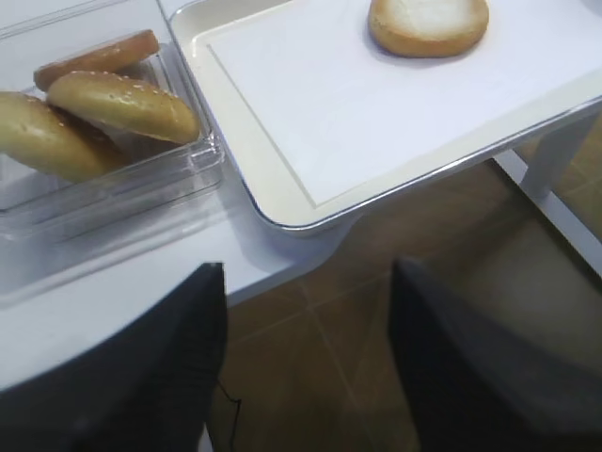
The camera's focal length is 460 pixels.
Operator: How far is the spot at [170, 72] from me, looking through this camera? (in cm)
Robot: Maybe 37.1 cm.
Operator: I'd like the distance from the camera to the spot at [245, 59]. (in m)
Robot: Somewhere near 0.387 m.
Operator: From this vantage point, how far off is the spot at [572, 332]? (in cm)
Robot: The spot at [572, 332] sits about 106.6 cm away.
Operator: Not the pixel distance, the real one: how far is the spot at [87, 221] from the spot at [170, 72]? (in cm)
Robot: ~14.9 cm
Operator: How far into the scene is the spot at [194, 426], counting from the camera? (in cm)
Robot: Its depth is about 9.5 cm.
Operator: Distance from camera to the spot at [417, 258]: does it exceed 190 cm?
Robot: No.
